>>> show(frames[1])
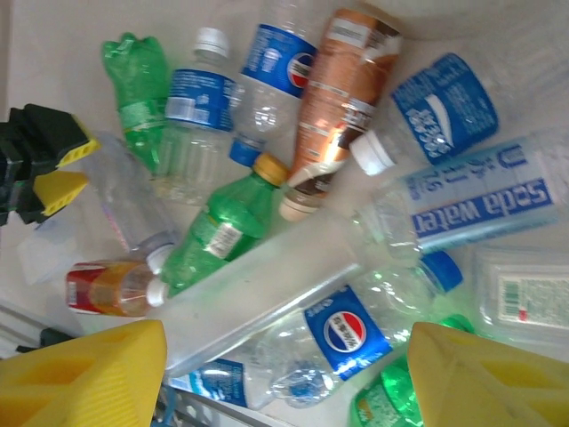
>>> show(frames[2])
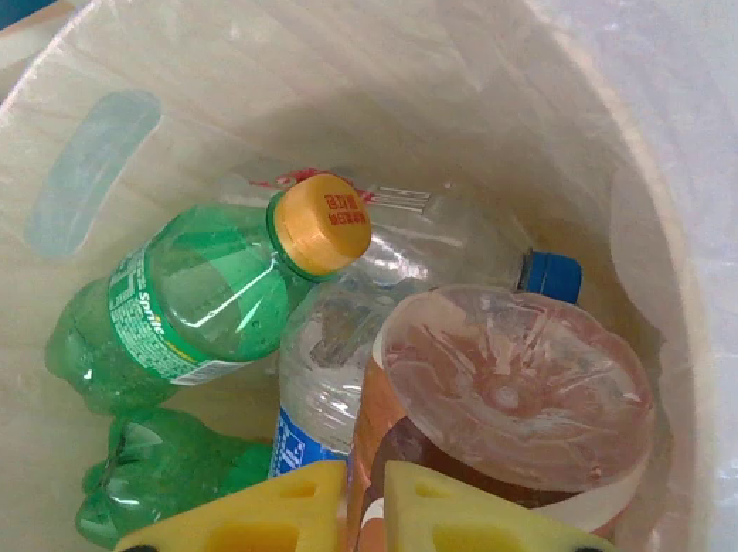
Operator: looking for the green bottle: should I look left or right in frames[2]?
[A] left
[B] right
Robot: A
